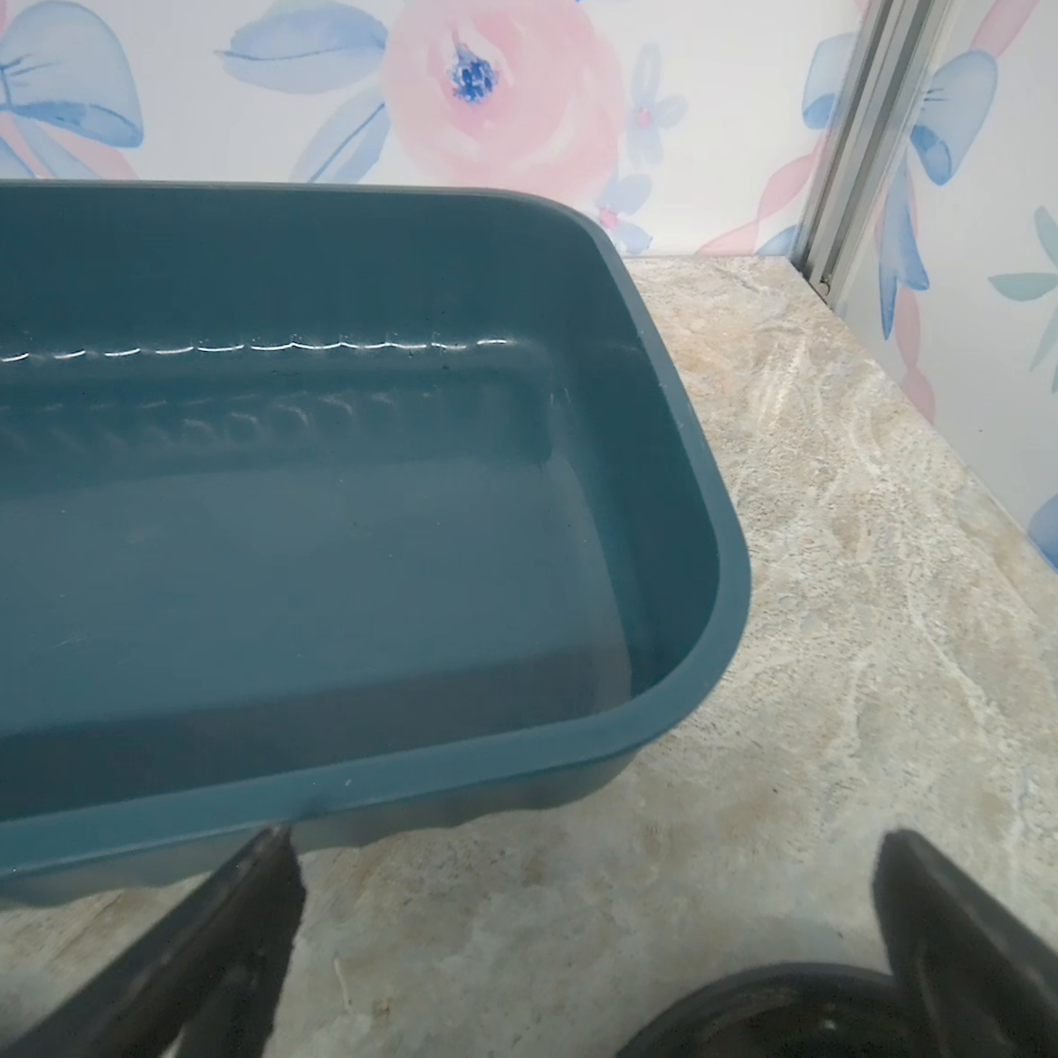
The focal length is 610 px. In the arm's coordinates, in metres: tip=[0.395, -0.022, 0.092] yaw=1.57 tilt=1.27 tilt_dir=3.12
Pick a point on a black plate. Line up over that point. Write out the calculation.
Black plate: pixel (782, 1005)
Going straight down, the gripper lands at: (572, 986)
Offset right in the picture ≈ 0.047 m
Offset up in the picture ≈ -0.006 m
Picture right, in the arm's axes = (cos(yaw), sin(yaw)) = (cos(1.57), sin(1.57)) = (0.001, 1.000)
Picture up, in the arm's axes = (-sin(yaw), cos(yaw)) = (-1.000, 0.001)
Move = offset right · picture right + offset up · picture up = 0.047 · (0.001, 1.000) + (-0.006) · (-1.000, 0.001) = (0.006, 0.047) m
Goal = tip + move = (0.395, -0.022) + (0.006, 0.047) = (0.401, 0.025) m
Length of the move = √(0.006² + 0.047²) = 0.047 m
Lined up before moving (within 0.02 m)? 0.047 ≥ 0.02, so no
